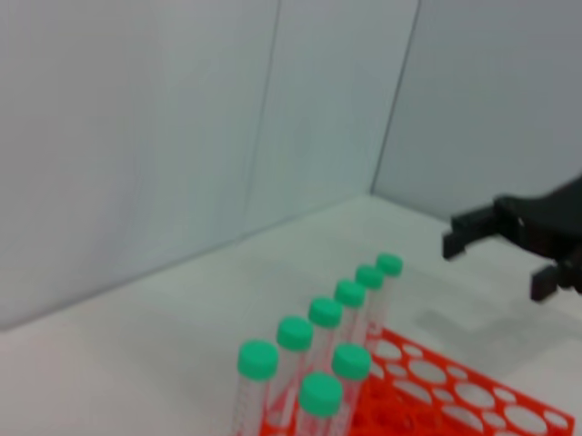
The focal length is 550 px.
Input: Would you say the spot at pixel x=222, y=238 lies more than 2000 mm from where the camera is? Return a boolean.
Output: false
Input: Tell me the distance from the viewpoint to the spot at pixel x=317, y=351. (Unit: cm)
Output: 33.8
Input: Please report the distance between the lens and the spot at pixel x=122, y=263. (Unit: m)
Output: 0.515
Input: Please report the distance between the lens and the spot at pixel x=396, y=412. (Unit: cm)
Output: 36.8
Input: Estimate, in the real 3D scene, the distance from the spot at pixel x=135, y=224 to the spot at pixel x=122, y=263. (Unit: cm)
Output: 3.8
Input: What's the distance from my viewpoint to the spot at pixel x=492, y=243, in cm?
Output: 87.2
